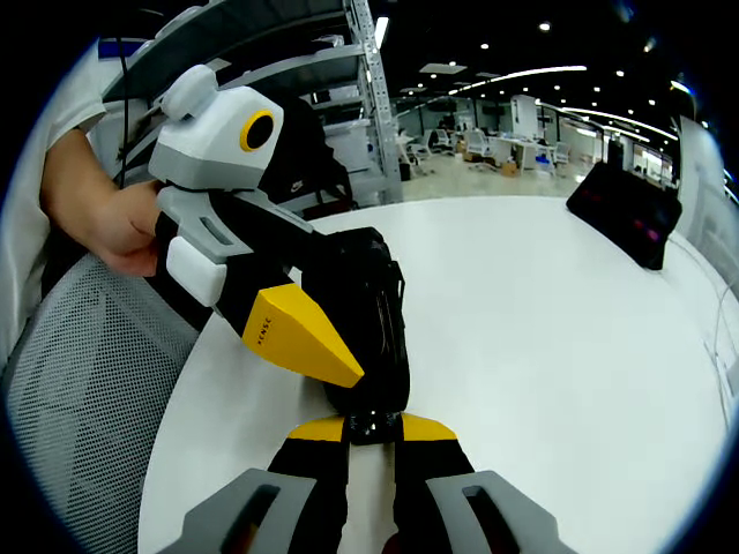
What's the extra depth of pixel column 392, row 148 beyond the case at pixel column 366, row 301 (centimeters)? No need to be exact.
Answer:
65
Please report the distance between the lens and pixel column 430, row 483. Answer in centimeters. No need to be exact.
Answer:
5
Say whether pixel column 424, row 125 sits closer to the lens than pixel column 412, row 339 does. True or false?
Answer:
false
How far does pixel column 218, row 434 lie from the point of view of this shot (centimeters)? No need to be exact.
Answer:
12
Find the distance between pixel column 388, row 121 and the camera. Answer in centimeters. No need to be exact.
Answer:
70
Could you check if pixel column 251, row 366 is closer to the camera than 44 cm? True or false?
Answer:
true
